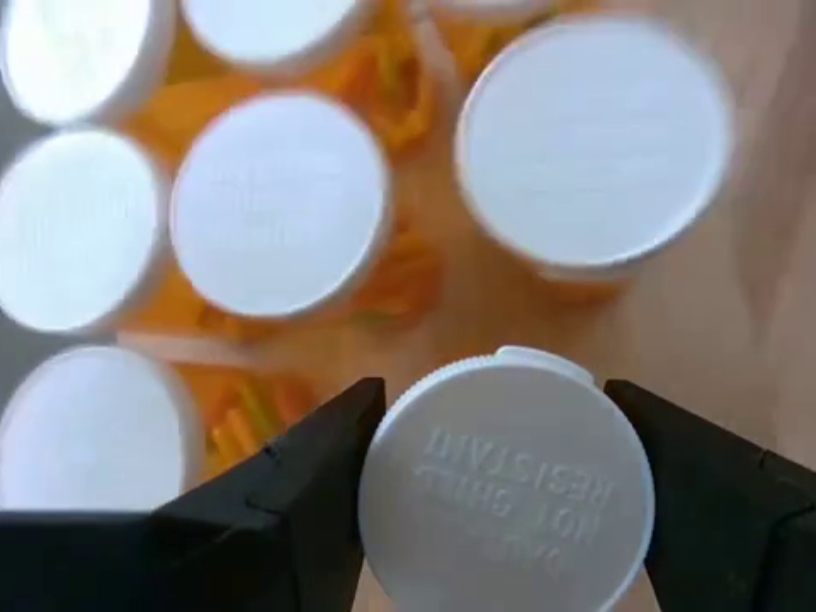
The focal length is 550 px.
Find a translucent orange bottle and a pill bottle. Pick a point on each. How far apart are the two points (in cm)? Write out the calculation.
Translucent orange bottle: at (82, 274), depth ≈ 10.8 cm
Pill bottle: at (298, 240), depth ≈ 9.8 cm
Offset in the image plane ≈ 4.6 cm
Depth offset = 10.8 - 9.8 = 1.0 cm
Total distance = √(offset in the image plane² + depth offset²) = √(4.6² + 1.0²) = 4.7 cm
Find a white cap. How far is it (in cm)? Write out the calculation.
Position in the image: (509, 487)
Edges: (363, 478), (652, 481)
Span in the image = √((652 - 363)² + (481 - 478)²) = 289 px
Physical span ≈ 4.1 cm
Distance from the camera = focal length × physical span / span in the image = 550 × 4.1 / 289 = 7.8 cm
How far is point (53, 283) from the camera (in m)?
0.110
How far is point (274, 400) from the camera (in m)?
0.164
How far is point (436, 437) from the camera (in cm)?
7.9
